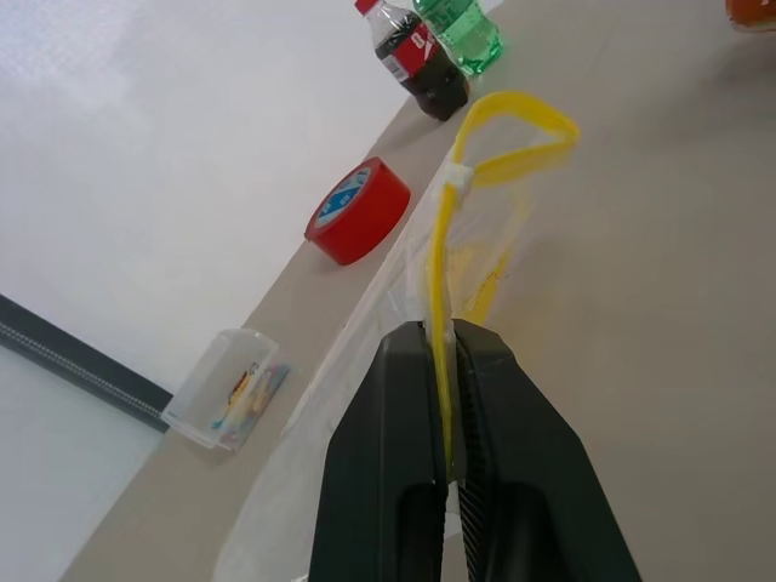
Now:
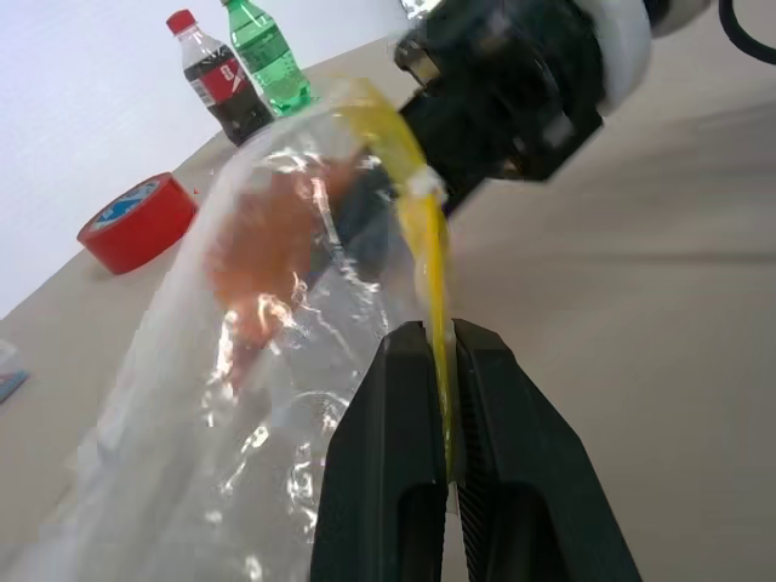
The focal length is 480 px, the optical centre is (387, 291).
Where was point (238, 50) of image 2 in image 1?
[422, 13]
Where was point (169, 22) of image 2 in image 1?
[357, 4]
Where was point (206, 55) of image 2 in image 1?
[396, 27]
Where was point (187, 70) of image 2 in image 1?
[378, 49]
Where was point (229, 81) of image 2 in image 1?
[421, 49]
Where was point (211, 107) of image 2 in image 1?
[404, 81]
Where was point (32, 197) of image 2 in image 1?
[257, 202]
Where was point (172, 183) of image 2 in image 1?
[383, 168]
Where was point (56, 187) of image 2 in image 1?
[273, 190]
